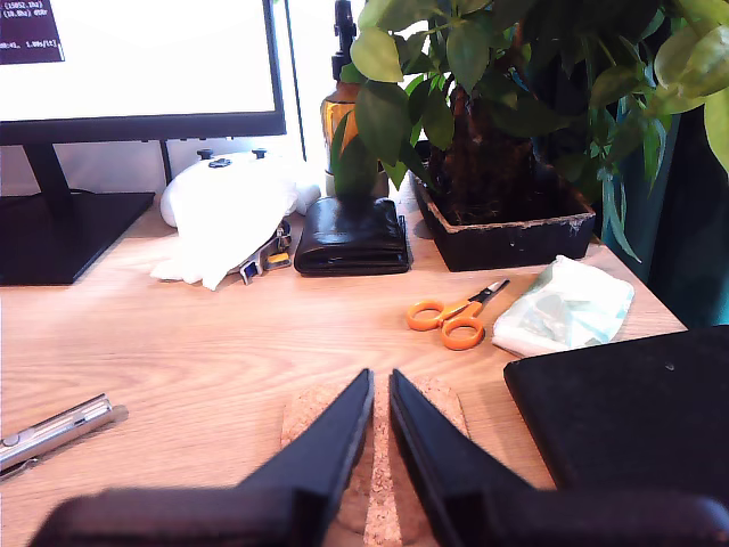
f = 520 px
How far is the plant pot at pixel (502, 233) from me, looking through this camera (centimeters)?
~40.2 cm
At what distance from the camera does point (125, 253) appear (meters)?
~0.476 m
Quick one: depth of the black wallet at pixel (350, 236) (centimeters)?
~43.4 cm
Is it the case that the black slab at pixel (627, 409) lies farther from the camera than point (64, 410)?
No
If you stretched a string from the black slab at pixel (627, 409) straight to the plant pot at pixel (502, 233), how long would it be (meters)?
~0.175 m
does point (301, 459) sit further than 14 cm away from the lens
No
